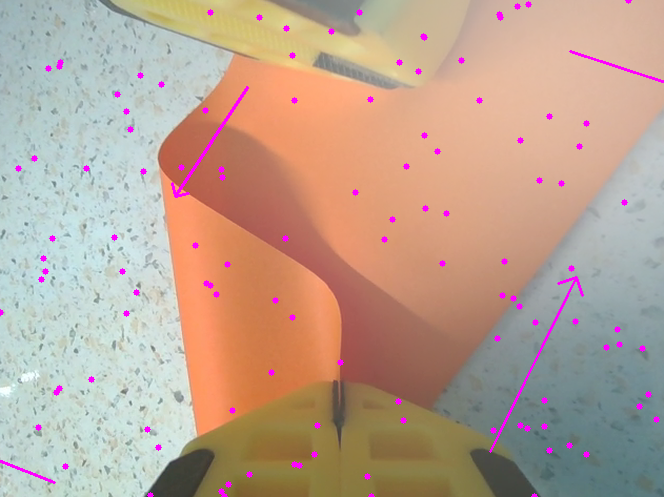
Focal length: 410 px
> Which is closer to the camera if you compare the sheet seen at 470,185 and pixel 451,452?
pixel 451,452
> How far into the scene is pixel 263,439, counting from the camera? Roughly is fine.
70 millimetres
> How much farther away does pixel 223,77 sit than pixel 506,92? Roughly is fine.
32 millimetres
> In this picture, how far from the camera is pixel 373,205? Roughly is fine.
98 millimetres
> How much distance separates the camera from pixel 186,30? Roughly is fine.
88 millimetres
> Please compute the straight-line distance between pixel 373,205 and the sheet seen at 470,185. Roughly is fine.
23 millimetres
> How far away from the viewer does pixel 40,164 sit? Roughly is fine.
154 millimetres
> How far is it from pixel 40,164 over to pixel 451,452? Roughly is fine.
169 millimetres
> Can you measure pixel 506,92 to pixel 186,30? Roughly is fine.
69 millimetres
